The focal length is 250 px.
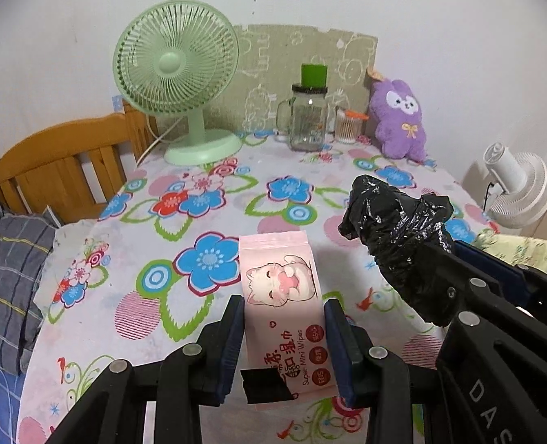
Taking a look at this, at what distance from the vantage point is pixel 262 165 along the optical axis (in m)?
0.47

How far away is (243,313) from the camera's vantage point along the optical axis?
11.0 centimetres

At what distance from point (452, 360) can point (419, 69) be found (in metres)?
0.72

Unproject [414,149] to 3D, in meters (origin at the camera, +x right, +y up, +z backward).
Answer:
(0.321, 0.172, -0.498)

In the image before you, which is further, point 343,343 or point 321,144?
point 321,144

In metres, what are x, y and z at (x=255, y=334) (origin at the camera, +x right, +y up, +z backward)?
(-0.009, -0.052, -0.107)

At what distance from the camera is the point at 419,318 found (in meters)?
0.21

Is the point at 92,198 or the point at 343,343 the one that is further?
the point at 92,198

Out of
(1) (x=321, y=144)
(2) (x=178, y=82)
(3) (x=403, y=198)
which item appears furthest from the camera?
(1) (x=321, y=144)

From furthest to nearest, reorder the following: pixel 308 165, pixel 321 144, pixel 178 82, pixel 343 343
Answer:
pixel 321 144 > pixel 308 165 > pixel 178 82 > pixel 343 343

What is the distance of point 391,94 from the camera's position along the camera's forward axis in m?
0.49

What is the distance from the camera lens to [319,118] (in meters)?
0.47

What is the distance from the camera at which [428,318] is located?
111mm

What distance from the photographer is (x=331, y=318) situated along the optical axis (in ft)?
0.33

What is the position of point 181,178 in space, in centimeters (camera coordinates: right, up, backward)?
(-16.7, 8.1, -43.4)

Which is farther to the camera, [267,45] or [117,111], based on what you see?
[117,111]

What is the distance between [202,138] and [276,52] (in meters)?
0.27

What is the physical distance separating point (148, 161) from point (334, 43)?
51.4 cm

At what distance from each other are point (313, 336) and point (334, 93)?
610 millimetres

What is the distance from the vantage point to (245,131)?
621mm

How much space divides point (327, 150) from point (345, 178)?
125mm

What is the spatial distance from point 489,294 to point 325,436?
0.16 metres

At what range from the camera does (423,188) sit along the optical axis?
416 mm
